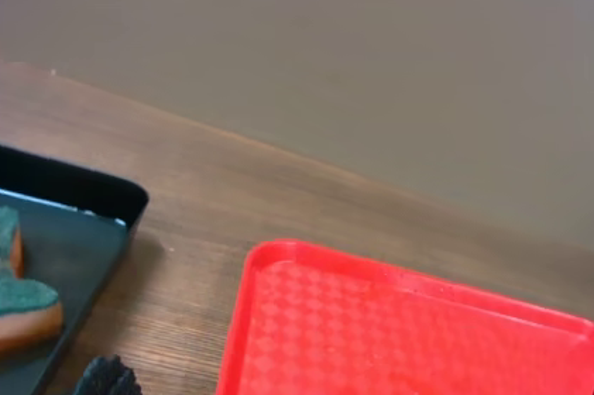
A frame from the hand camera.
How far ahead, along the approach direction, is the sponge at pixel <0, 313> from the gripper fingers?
It's 11.4 cm.

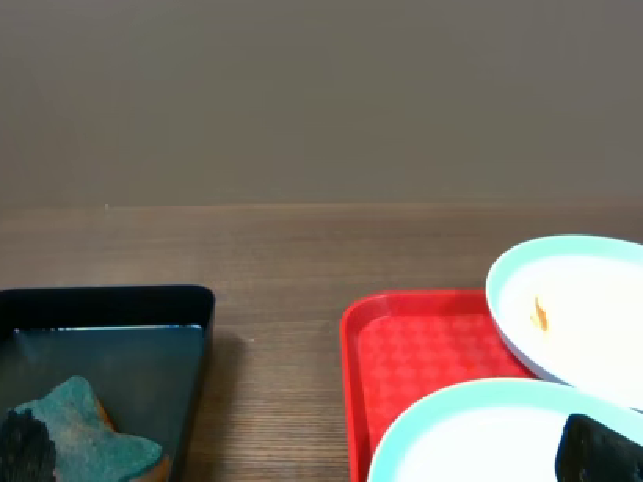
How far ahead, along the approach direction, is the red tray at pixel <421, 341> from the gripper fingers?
It's 24.5 cm.

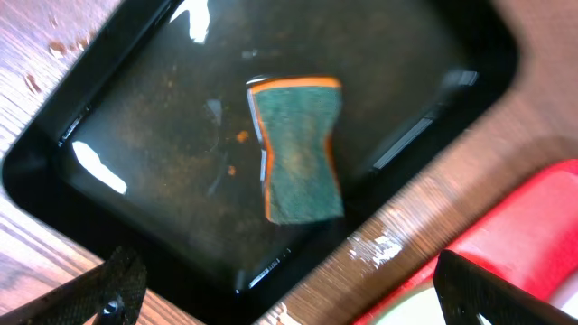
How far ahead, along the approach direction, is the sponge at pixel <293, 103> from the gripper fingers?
It's 10.1 cm.

